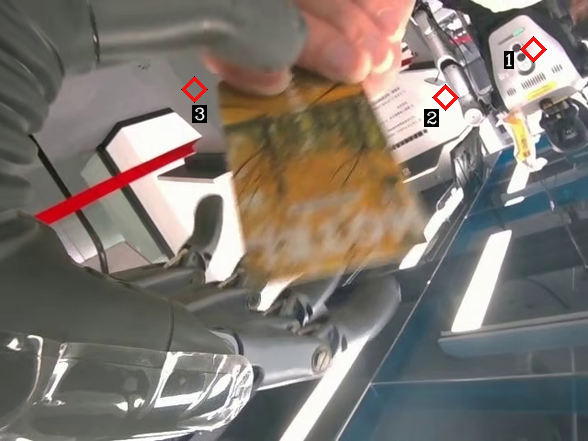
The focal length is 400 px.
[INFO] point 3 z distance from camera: 4.7 ft
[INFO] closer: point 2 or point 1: point 1
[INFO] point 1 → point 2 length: 21.5 ft
